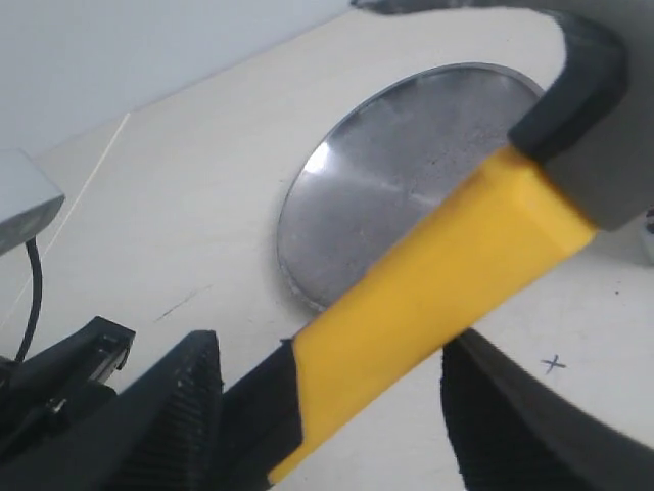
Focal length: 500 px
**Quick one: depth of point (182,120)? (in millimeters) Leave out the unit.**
700

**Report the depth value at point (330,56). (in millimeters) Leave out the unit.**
548

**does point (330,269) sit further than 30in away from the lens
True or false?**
False.

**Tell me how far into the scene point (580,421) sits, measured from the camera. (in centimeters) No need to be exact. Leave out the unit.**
8

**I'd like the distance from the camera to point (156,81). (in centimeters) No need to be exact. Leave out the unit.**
76

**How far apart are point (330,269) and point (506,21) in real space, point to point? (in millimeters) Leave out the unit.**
243

